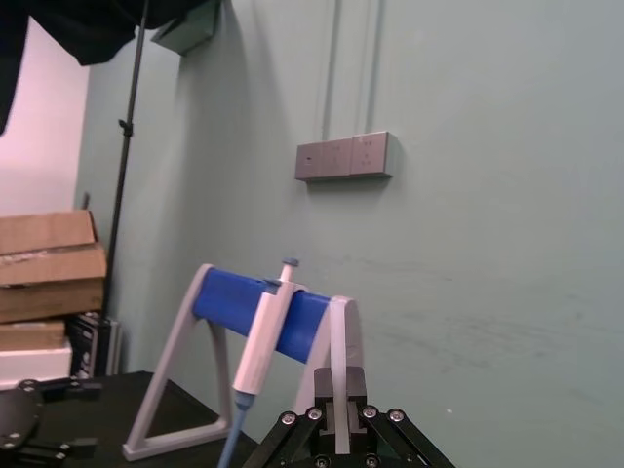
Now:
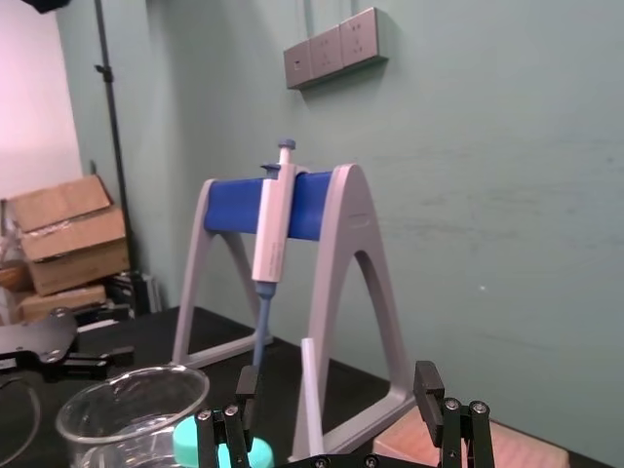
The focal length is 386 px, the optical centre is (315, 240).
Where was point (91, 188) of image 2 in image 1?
[79, 222]
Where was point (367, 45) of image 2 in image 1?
[375, 161]
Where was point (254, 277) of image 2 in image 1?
[236, 386]
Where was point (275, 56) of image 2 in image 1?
[289, 146]
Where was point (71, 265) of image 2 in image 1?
[37, 296]
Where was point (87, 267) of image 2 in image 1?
[53, 301]
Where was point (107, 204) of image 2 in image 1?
[92, 241]
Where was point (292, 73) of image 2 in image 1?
[302, 167]
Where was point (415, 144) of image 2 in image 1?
[405, 258]
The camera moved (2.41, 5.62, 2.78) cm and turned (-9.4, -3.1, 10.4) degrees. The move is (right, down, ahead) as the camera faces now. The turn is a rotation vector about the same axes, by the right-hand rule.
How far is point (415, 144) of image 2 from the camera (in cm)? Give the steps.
Match in image 1: (405, 258)
Lens distortion: small
With the camera's turn undone = (405, 258) rotated by (9.4, 3.1, -10.4) degrees = (424, 176)
Shift in y = 176 - 144 = 32 px
Pixels from centre = 176 - 240 = -64 px
Depth = (focal length * move down - pixels from centre * move ahead) / shift = (386 * 5.62 - (-64) * 2.78) / 32 = (2169.32 - (-177.92)) / 32 = 2347.24 / 32 = 73.4 cm
